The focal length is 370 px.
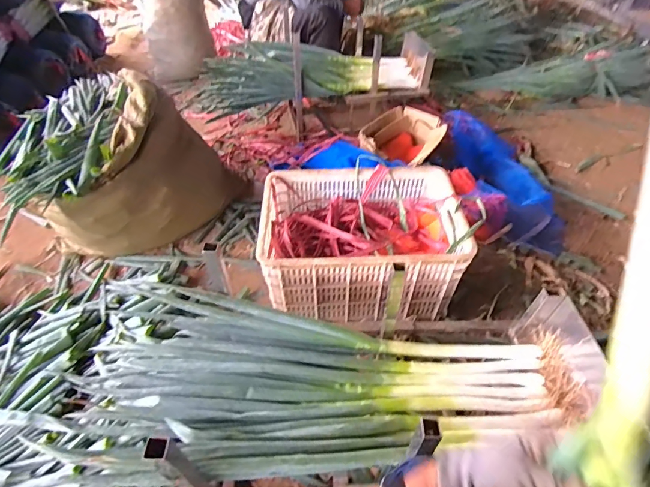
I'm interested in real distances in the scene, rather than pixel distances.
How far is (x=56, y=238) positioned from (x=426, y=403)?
4.047 ft

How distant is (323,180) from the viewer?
3.649 feet

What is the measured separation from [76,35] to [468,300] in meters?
2.264

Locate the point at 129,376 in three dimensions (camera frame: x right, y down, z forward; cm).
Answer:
(-39.1, 26.7, 74.7)

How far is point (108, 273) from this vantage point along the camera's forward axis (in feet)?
3.927

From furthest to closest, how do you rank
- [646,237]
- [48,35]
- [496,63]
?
[496,63] > [48,35] > [646,237]

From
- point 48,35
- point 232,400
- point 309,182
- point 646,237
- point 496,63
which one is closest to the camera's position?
point 646,237

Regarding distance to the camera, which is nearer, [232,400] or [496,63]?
[232,400]

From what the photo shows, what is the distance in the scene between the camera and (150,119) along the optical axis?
1.068 meters

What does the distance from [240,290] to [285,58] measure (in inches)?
41.76

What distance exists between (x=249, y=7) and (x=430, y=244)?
153.1cm

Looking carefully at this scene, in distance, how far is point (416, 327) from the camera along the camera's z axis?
866mm

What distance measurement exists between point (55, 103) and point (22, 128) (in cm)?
13.0

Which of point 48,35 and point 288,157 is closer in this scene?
point 288,157

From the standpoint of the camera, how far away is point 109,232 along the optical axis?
1.105 m

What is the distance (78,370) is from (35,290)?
415mm

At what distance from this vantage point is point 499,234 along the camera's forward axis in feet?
4.230

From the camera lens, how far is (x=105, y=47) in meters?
2.154

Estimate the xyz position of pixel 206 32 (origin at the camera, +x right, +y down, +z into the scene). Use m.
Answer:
(-0.657, -1.177, 2.079)

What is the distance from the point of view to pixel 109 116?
1071mm

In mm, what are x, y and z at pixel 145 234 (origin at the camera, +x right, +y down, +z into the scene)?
(-571, -27, 1190)

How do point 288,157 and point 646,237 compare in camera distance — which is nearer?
point 646,237

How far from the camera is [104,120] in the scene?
3.448ft
